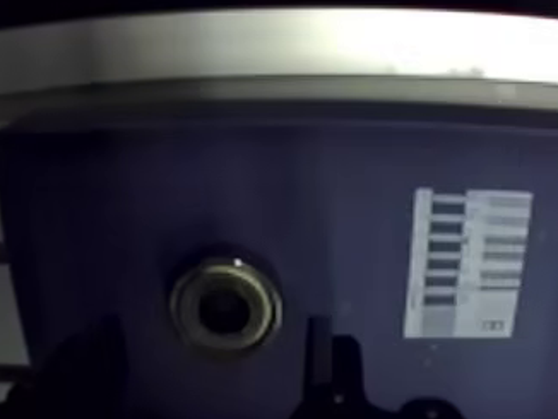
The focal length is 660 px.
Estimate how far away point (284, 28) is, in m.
0.175
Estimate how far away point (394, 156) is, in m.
0.185
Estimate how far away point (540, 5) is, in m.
0.172
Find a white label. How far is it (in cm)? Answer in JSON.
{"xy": [471, 224], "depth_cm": 19.3}
